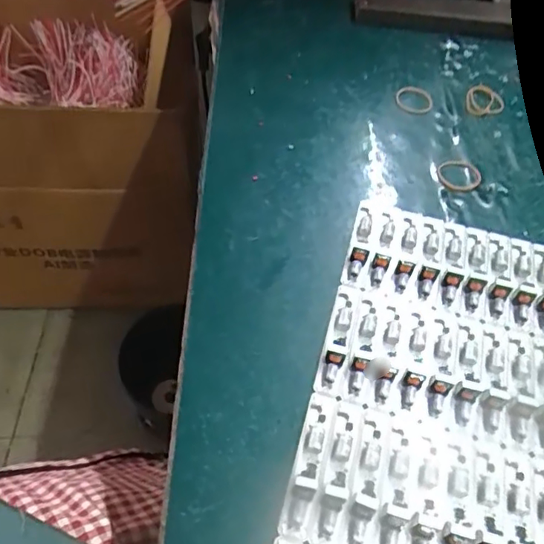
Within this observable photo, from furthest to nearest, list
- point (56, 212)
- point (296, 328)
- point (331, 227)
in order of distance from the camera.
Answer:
point (56, 212), point (331, 227), point (296, 328)

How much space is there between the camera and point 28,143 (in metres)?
0.77

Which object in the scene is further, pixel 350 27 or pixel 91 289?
pixel 91 289

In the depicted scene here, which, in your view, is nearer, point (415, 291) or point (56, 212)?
point (415, 291)

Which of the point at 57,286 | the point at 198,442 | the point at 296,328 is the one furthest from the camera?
the point at 57,286

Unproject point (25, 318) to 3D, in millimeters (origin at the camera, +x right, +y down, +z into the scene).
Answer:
(-509, 96, 1138)

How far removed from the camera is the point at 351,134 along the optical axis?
432mm

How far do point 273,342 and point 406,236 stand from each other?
119 millimetres

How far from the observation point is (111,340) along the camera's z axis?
1.07m

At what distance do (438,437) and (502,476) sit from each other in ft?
0.12

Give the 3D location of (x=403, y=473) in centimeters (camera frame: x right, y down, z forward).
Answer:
(6.6, 10.1, 27.7)

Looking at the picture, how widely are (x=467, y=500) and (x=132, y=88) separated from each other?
0.82 m

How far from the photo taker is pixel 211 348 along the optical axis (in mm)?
314

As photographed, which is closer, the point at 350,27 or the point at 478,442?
the point at 478,442

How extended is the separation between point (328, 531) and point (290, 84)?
33.2 cm

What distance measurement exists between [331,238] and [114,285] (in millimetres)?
761

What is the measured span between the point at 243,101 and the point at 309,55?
8.8cm

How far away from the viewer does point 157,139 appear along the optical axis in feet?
2.52

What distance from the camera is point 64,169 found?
32.15 inches

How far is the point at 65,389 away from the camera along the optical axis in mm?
1083

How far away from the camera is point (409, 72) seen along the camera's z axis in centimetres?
47.9

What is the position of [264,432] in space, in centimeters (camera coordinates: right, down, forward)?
(-0.4, 8.5, 29.2)

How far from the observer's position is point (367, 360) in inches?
12.28
